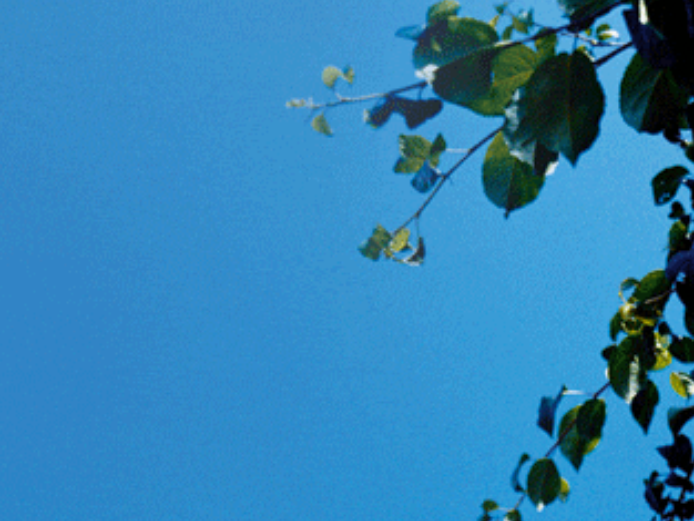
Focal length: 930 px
Operator: Ignore everything else; how wide is the backlit leaf at <562, 105>?
Robot: 2.2 inches
Operator: How far is the thin twig at <448, 174> from where the picture was taken?
Robot: 31.6 inches
